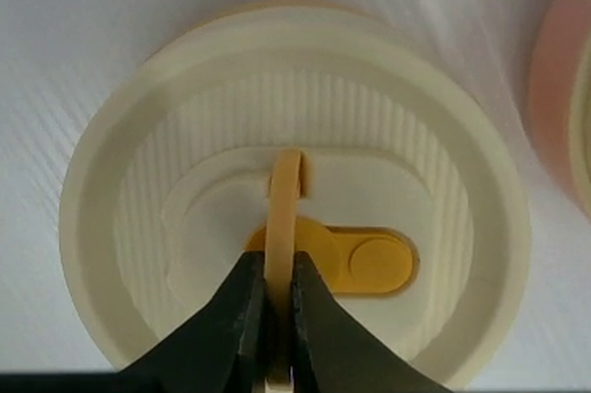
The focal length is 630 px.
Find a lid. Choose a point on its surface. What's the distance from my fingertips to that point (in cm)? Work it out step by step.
Where the fingertips would meet: at (275, 268), depth ~ 14.9 cm
Lid: at (173, 162), depth ~ 15.0 cm
Ahead = object depth - fingertip depth = 15.0 - 14.9 = 0.1 cm
Right of the fingertips ~ -2.5 cm
Down from the fingertips ~ -2.5 cm
Straight-line distance = sqrt(ahead**2 + right**2 + down**2) = sqrt(0.1**2 + (-2.5)**2 + (-2.5)**2) = 3.5 cm
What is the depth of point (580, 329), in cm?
23.8
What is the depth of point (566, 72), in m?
0.164
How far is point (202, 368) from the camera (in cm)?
8.0
